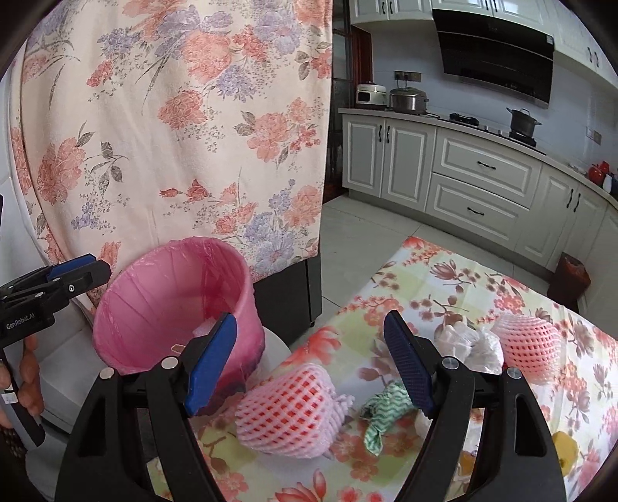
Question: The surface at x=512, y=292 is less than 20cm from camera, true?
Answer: no

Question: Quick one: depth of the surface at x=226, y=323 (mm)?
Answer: about 104mm

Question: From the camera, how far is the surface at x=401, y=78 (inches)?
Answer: about 62.3in

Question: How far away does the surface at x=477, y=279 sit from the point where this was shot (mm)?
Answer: about 341mm

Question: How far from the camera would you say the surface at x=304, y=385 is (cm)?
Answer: about 17.4cm

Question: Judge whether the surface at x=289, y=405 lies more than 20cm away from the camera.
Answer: no

